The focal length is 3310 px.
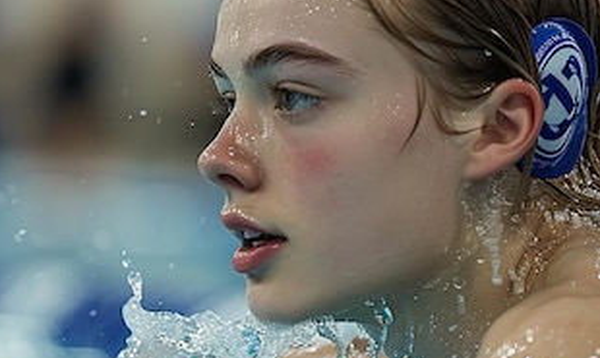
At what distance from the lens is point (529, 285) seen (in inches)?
144

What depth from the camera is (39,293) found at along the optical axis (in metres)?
11.4

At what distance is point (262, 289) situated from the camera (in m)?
3.45

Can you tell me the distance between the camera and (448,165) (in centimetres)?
353

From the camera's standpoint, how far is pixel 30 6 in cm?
2169

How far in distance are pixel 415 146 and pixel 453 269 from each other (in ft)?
0.74

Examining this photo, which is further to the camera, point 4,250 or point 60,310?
point 4,250

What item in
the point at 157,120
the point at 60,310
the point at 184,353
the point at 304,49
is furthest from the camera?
the point at 157,120

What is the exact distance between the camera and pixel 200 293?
35.5 feet

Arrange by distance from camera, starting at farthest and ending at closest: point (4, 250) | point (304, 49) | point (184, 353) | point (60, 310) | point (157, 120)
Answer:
point (157, 120) > point (4, 250) > point (60, 310) > point (184, 353) > point (304, 49)

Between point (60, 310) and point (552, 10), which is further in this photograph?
point (60, 310)

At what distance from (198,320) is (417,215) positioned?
1215mm

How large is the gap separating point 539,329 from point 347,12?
0.53m

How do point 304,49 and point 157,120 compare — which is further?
point 157,120

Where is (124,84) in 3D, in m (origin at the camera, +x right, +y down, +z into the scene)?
(-1.16, -0.63, 21.85)

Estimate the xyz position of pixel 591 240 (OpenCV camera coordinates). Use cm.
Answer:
(31, 7, 358)

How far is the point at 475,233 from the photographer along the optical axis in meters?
3.62

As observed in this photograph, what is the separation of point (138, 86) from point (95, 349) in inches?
489

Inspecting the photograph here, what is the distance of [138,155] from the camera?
22.2m

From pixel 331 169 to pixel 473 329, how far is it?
420mm

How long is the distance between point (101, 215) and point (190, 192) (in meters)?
1.79

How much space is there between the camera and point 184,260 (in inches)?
546

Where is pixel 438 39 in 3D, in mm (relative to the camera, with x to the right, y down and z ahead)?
(144, -145, 3453)
